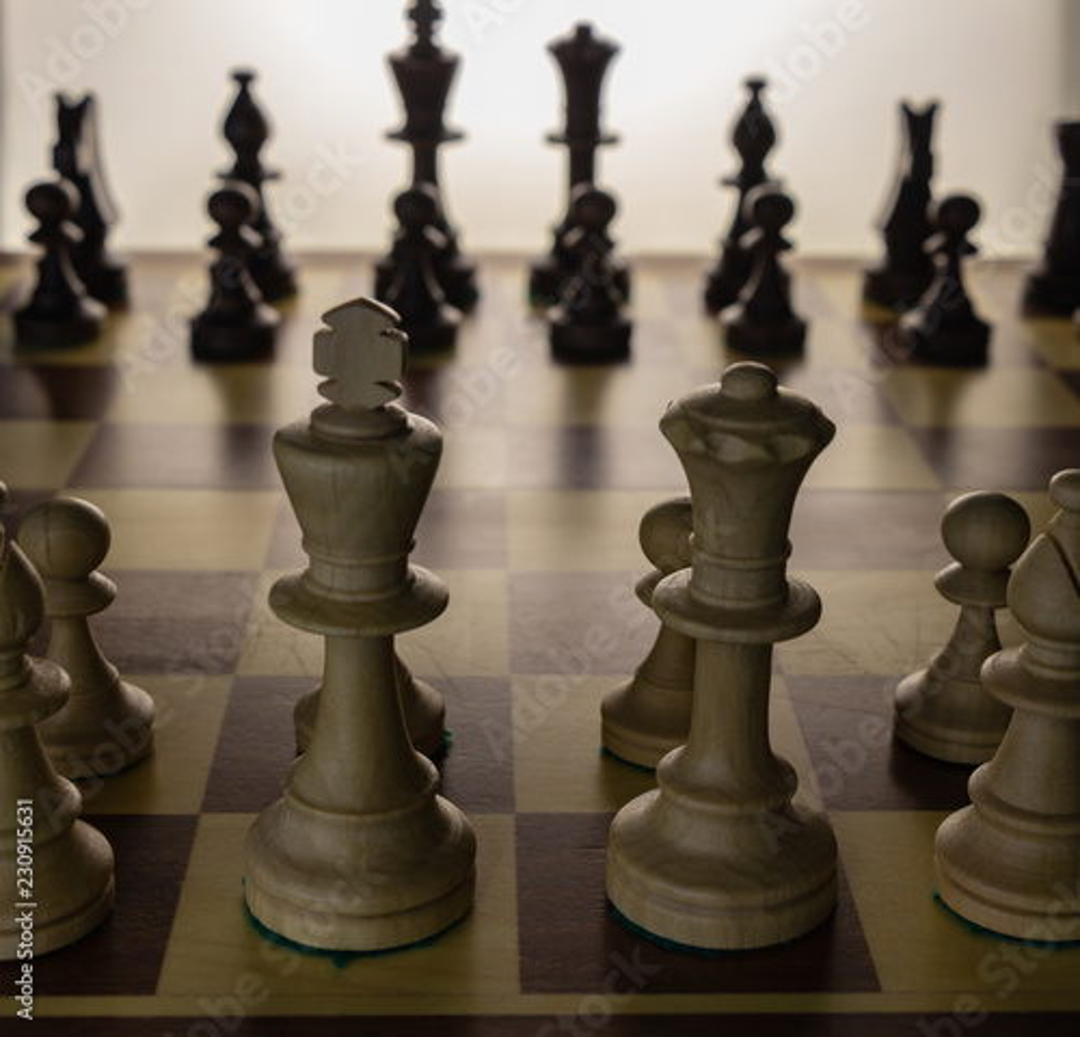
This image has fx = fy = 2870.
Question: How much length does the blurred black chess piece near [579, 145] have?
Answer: 0.078 m.

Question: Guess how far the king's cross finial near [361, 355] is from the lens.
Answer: 0.416 m.

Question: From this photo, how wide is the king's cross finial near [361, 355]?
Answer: 0.013 m.

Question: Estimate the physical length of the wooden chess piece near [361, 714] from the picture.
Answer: 0.097 m.

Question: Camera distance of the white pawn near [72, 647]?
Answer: 0.483 m.

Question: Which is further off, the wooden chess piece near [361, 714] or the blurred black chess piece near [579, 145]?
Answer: The blurred black chess piece.

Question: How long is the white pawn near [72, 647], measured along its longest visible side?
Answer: 0.047 m.

